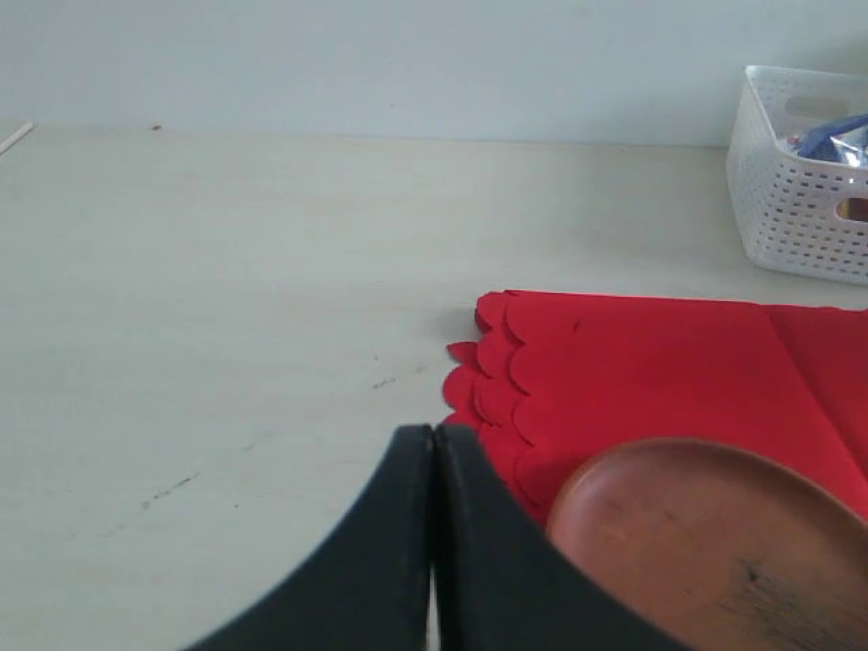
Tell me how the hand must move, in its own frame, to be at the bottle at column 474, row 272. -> not in this picture
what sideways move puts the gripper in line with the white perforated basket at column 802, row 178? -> 0.236 m to the right
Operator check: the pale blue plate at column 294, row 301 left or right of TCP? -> no pale blue plate visible
